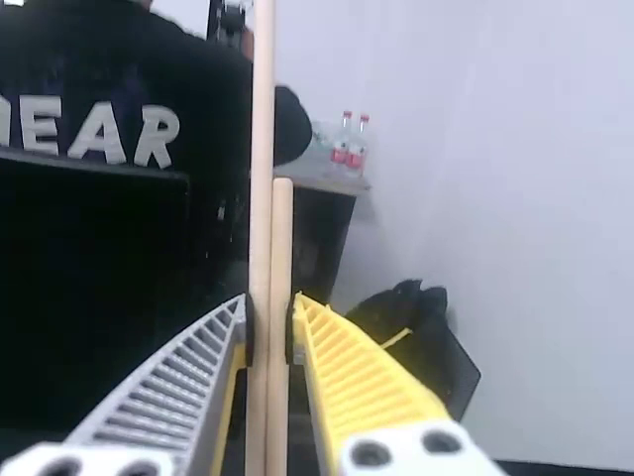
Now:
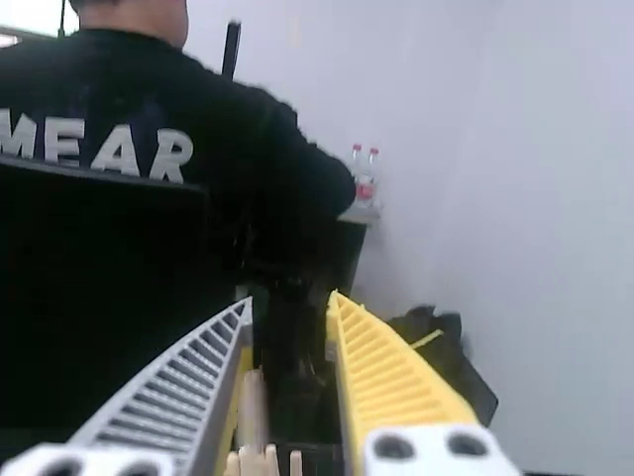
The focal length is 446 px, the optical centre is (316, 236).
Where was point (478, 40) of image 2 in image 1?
out of view
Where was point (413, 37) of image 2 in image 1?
out of view
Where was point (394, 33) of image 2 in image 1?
out of view
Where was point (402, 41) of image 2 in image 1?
out of view
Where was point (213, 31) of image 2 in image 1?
out of view
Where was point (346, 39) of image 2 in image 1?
out of view
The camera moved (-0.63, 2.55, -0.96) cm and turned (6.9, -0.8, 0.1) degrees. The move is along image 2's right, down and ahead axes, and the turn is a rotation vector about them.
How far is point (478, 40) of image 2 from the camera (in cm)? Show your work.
Match in image 1: out of view, so can't triangulate
Depth ≈ 106.1 cm
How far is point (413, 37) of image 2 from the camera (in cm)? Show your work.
Match in image 1: out of view, so can't triangulate
Depth ≈ 106.7 cm
